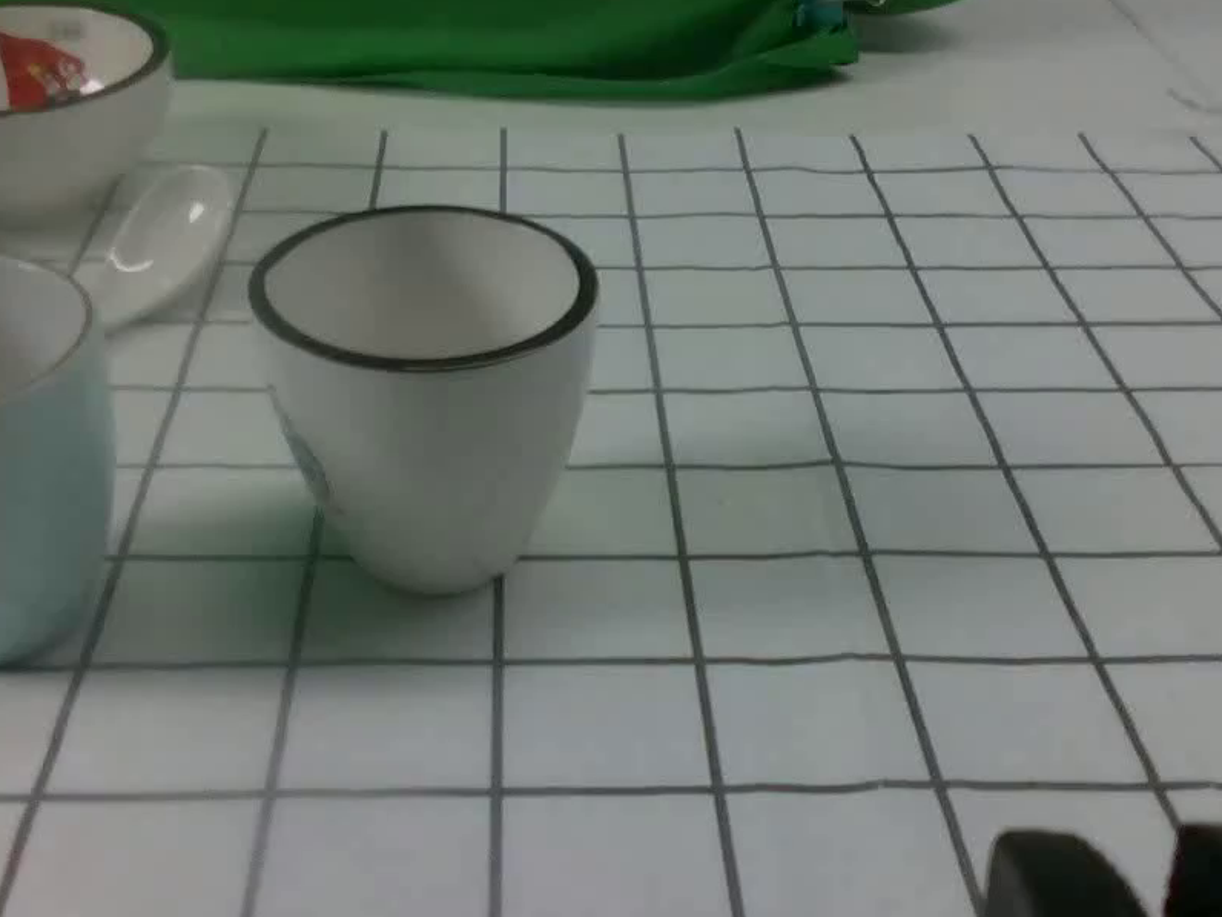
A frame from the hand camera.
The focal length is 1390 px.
Can the hand, opened 0.04 m, get around the cup at 421,301?
1: Yes
2: No
=> 2: No
When you look at this picture and think about how far things are from the camera, which would you say is nearer, the cup at 421,301 or the bowl at 13,125?
1: the bowl
2: the cup
=> 2: the cup
